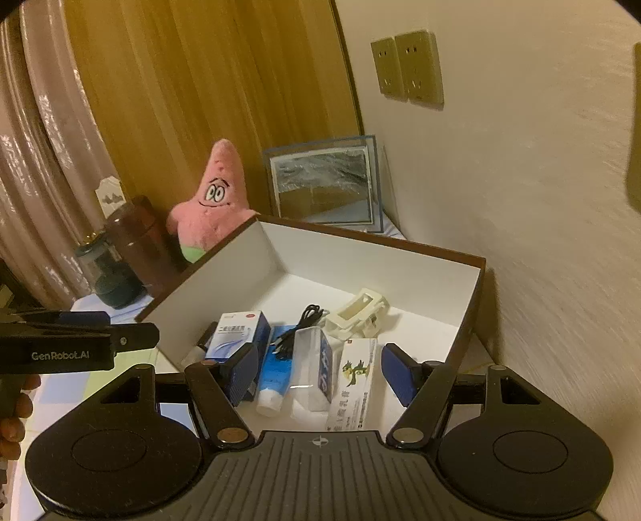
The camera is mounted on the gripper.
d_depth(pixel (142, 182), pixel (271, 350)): 131 mm
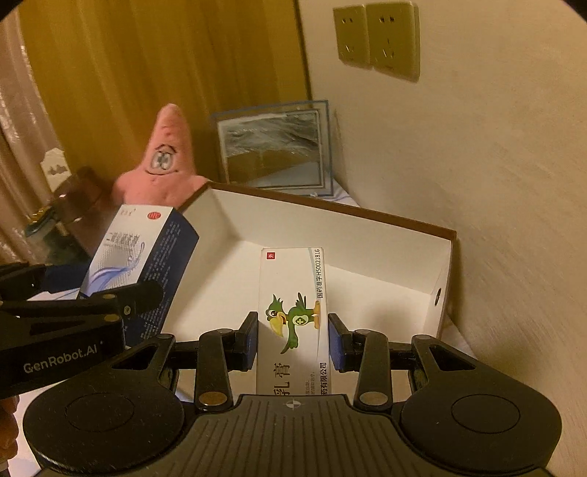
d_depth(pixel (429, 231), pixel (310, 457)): 219 mm
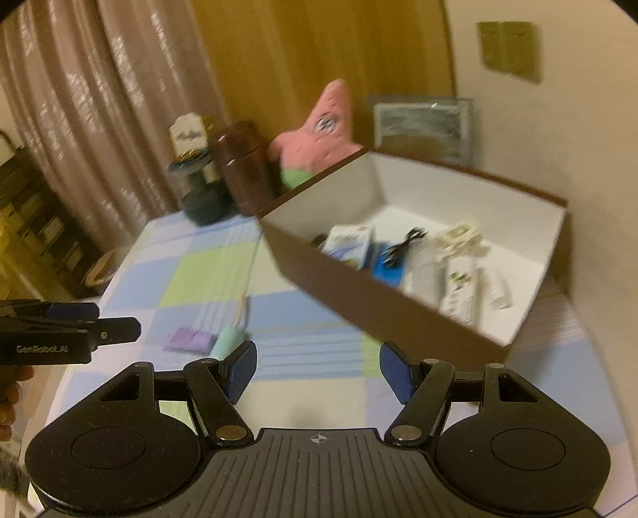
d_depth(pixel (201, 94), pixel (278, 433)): 1167 mm
